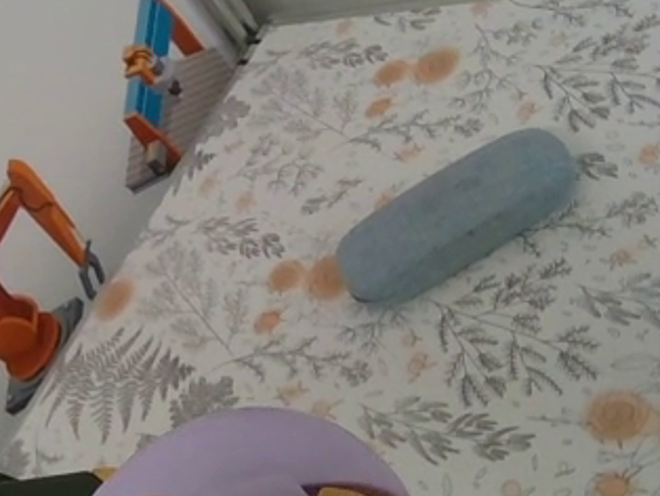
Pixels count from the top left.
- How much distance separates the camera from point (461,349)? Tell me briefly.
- About 19.8 inches from the camera.
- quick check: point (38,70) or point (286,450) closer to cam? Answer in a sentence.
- Point (286,450) is in front.
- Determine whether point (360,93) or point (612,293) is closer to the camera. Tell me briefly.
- Should be point (612,293).
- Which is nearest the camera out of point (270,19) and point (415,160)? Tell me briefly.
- Going with point (415,160).
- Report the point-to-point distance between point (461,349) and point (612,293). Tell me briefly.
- ~3.5 inches
